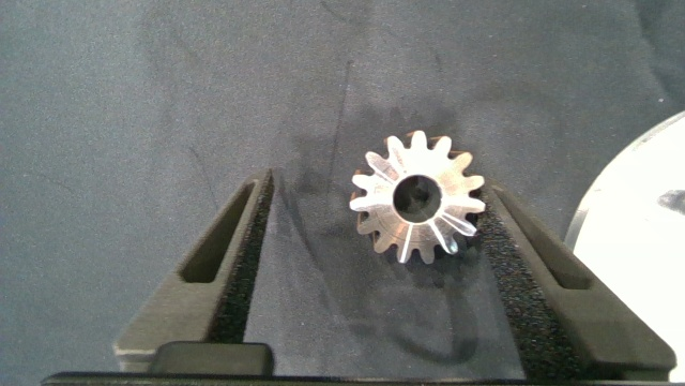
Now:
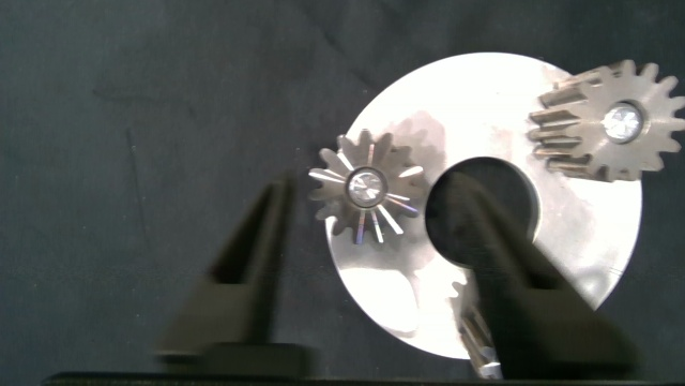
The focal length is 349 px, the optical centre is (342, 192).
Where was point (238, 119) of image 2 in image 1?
[491, 88]
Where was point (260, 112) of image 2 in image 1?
[522, 87]
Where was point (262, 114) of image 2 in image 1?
[524, 91]
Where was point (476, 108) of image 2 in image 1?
out of view
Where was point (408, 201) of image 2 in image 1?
moved
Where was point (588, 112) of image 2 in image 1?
out of view
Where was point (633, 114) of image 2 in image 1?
out of view
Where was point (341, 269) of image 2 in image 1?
hidden
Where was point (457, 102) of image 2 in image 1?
out of view
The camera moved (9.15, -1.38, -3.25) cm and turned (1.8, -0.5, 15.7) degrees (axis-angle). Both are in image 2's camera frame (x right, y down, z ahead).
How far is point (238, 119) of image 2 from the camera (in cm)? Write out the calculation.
In image 1: (491, 88)
Lens distortion: small
Without the rotation = (491, 88) rotated by (-1.8, 0.5, -15.7) degrees = (461, 63)
Parallax in x = 461 - 238 = 223 px
Pixels from centre = 461 - 342 = 119 px
Depth = (focal length * move right - pixels from centre * move ahead) / parallax = (349 * 9.15 - 119 * (-3.25)) / 223 = (3193.35 - (-386.75)) / 223 = 3580.1 / 223 = 16.1 cm
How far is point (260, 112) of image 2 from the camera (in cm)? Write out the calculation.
In image 1: (522, 87)
Lens distortion: small
Without the rotation = (522, 87) rotated by (-1.8, 0.5, -15.7) degrees = (490, 54)
Parallax in x = 490 - 260 = 230 px
Pixels from centre = 490 - 342 = 148 px
Depth = (focal length * move right - pixels from centre * move ahead) / parallax = (349 * 9.15 - 148 * (-3.25)) / 230 = (3193.35 - (-481)) / 230 = 3674.35 / 230 = 16.0 cm
